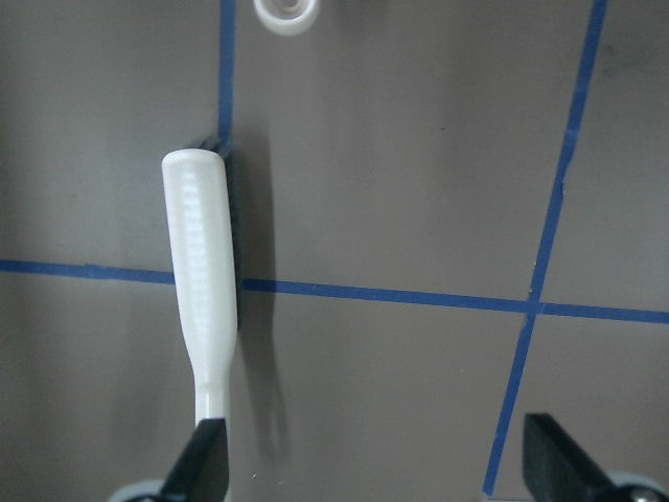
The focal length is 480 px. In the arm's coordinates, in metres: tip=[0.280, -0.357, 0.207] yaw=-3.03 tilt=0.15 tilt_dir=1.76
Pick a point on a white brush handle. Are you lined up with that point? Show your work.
White brush handle: pixel (193, 173)
Where the gripper would land: (349, 260)
Gap right in the image ≈ -0.095 m
Gap up in the image ≈ 0.073 m
Image right, in the arm's axes = (cos(yaw), sin(yaw)) = (cos(-3.03), sin(-3.03)) = (-0.994, -0.111)
Image up, in the arm's axes = (-sin(yaw), cos(yaw)) = (0.111, -0.994)
Move = gap right · image right + gap up · image up = -0.095 · (-0.994, -0.111) + 0.073 · (0.111, -0.994) = (0.103, -0.062) m
Goal = tip + move = (0.280, -0.357) + (0.103, -0.062) = (0.383, -0.419) m
Distance to move = √(0.103² + (-0.062)²) = 0.120 m
Lined up (within 0.02 m)? 0.120 ≥ 0.02, so no
